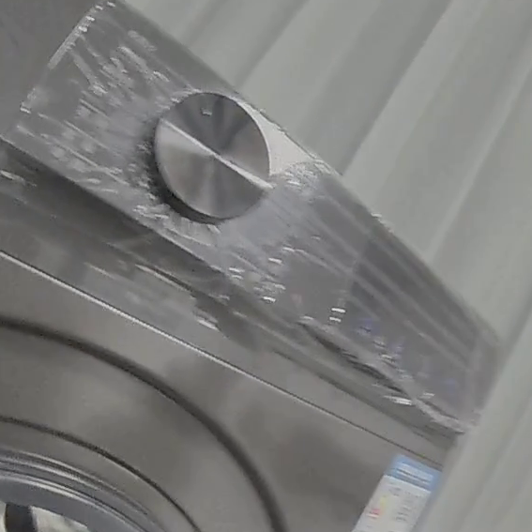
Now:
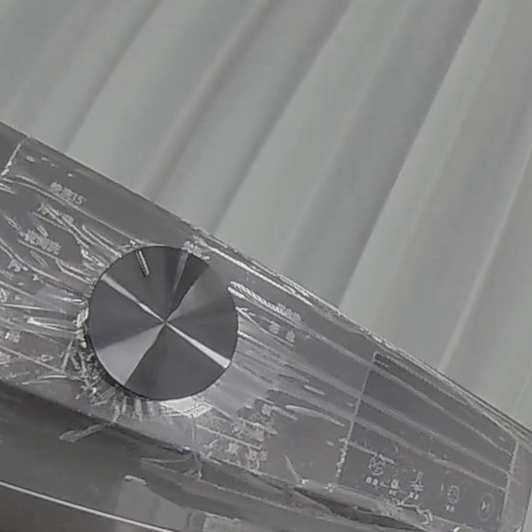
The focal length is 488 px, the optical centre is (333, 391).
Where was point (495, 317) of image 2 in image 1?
[462, 255]
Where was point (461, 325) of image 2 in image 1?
[429, 257]
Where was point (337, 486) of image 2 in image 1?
[334, 330]
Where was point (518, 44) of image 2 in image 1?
[512, 1]
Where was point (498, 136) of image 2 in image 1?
[483, 84]
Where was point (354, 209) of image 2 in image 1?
[340, 134]
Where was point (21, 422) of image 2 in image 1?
[80, 225]
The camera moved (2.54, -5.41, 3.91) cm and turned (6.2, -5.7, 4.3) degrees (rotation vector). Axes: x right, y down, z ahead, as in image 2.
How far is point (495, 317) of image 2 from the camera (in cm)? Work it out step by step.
Match in image 1: (462, 255)
Lens distortion: too large to triangulate
Estimated depth ≈ 89.9 cm
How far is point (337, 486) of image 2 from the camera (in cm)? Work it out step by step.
Match in image 1: (334, 330)
Lens distortion: small
Without the rotation = (334, 330) rotated by (-6.2, 5.7, -4.3) degrees = (380, 381)
Disparity in y = 381 - 486 = -105 px
Pixels from centre = 381 - 391 = -10 px
Depth = (focal length × move down - pixels from centre × move ahead) / disparity = (488 × (-5.41) - (-10) × 3.91) / (-105) = (-2640.08 - (-39.1)) / (-105) = -2600.98 / (-105) = 24.8 cm
